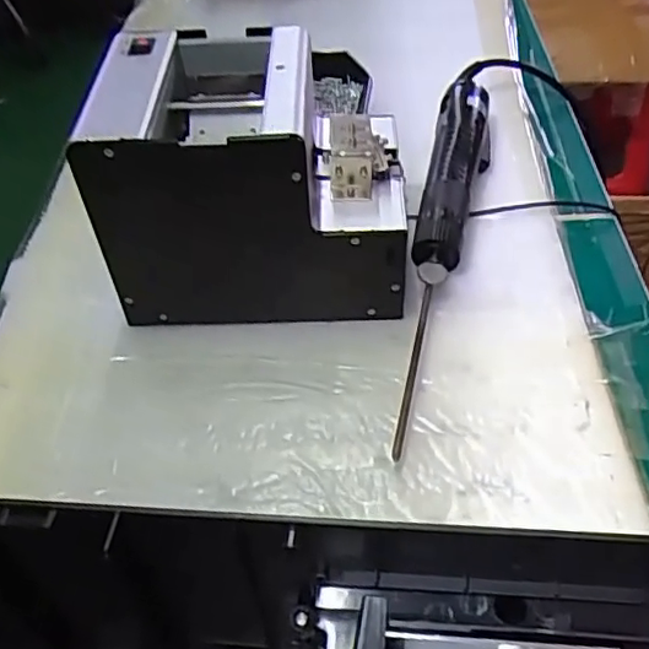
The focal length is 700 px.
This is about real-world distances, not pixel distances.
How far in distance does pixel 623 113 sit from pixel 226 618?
1.371 m

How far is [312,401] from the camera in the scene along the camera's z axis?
0.415 meters

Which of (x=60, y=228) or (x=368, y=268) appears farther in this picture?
(x=60, y=228)

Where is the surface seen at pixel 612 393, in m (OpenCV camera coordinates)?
(0.168, 0.040, 0.410)

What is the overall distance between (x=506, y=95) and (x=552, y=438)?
0.363 meters

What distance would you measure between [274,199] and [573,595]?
0.247m

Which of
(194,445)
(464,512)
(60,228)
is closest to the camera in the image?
(464,512)

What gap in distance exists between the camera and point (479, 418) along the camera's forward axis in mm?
398

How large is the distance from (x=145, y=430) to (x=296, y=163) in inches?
6.97

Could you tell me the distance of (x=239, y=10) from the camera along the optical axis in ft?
2.672

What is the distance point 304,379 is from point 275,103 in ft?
0.529

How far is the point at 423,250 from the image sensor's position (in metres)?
0.464

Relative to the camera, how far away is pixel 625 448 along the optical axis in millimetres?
380

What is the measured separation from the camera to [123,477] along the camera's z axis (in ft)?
1.267

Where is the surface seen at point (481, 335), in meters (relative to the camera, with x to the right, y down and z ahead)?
(0.098, 0.007, 0.439)

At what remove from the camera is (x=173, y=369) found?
0.442 meters

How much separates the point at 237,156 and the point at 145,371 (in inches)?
6.11

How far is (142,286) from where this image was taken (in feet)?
1.423

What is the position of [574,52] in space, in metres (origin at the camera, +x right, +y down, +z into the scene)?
(0.460, -0.501, 1.288)

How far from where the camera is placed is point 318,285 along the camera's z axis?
1.438 ft

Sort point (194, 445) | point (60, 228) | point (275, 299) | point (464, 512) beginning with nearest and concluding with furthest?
point (464, 512), point (194, 445), point (275, 299), point (60, 228)

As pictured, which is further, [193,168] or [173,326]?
[173,326]

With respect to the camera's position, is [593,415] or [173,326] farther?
[173,326]
